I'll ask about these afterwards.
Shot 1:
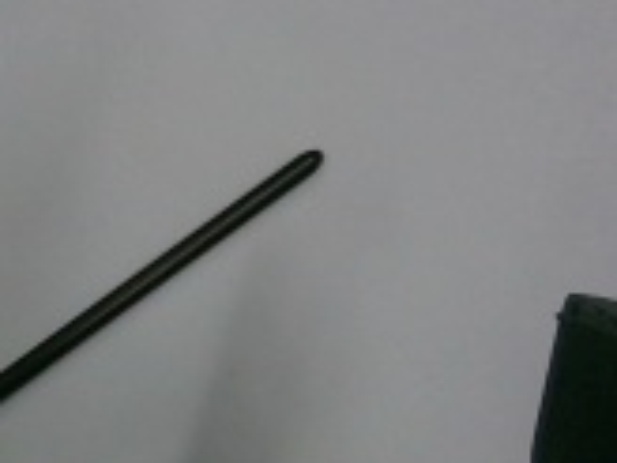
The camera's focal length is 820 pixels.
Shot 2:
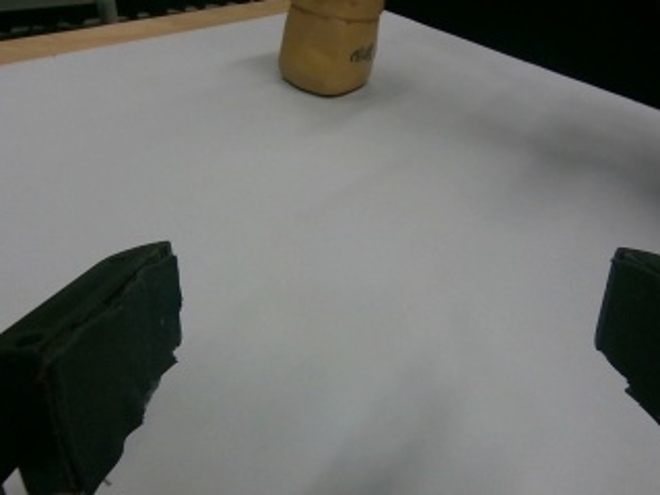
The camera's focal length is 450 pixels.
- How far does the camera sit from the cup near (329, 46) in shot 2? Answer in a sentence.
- Relative to the camera, the cup near (329, 46) in shot 2 sits at a depth of 33.6 centimetres.
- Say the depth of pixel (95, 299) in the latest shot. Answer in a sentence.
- From where the picture was taken, pixel (95, 299) in the latest shot is about 7.0 centimetres away.
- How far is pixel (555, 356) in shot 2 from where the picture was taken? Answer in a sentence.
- The camera sees pixel (555, 356) in shot 2 at a depth of 19.8 centimetres.
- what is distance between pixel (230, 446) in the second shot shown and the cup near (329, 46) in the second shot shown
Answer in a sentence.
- The 3D distance between pixel (230, 446) in the second shot shown and the cup near (329, 46) in the second shot shown comes to 28.9 centimetres.
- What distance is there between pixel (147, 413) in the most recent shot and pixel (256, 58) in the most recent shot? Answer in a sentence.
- Measured in 3D, the distance from pixel (147, 413) in the most recent shot to pixel (256, 58) in the most recent shot is 33.6 centimetres.
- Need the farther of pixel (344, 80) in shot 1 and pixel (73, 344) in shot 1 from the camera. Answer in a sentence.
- Of pixel (344, 80) in shot 1 and pixel (73, 344) in shot 1, the one sitting further away is pixel (344, 80) in shot 1.
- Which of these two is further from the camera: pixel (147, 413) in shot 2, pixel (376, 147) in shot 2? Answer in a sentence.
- Of the pair pixel (147, 413) in shot 2 and pixel (376, 147) in shot 2, the one farther out is pixel (376, 147) in shot 2.
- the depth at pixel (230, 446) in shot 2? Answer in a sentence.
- Relative to the camera, pixel (230, 446) in shot 2 sits at a depth of 15.0 centimetres.
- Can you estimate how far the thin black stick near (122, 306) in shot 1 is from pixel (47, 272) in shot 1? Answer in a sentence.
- Measured point to point, pixel (47, 272) in shot 1 and the thin black stick near (122, 306) in shot 1 are 2.1 centimetres apart.
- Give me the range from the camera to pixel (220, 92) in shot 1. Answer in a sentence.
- The distance between the lens and pixel (220, 92) in shot 1 is 21.3 centimetres.
